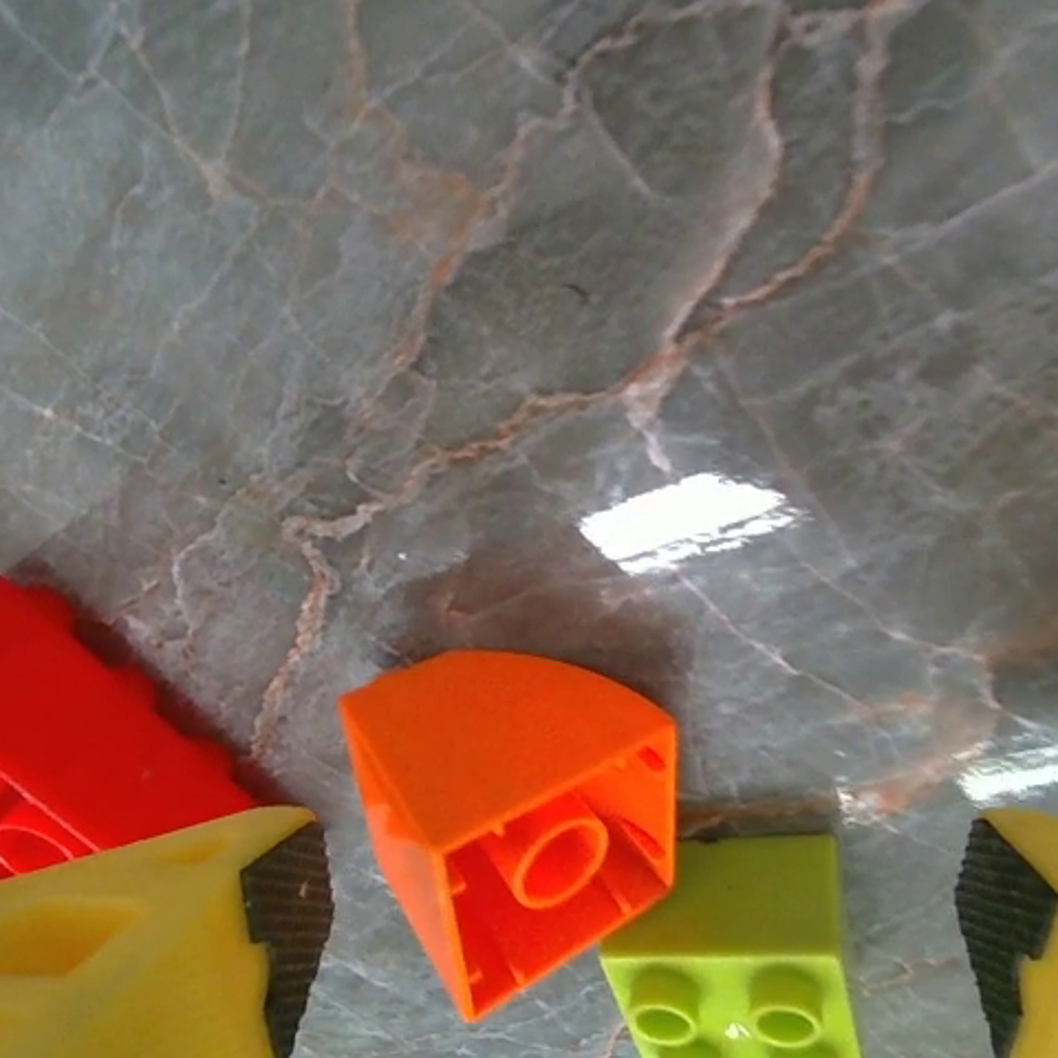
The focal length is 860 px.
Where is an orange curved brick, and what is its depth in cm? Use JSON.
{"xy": [516, 840], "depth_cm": 9.9}
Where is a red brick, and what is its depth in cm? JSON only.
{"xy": [47, 739], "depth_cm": 11.0}
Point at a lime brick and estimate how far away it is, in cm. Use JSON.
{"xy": [737, 959], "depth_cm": 10.9}
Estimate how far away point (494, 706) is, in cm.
10.5
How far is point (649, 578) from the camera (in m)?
0.10
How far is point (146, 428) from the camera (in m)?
0.10
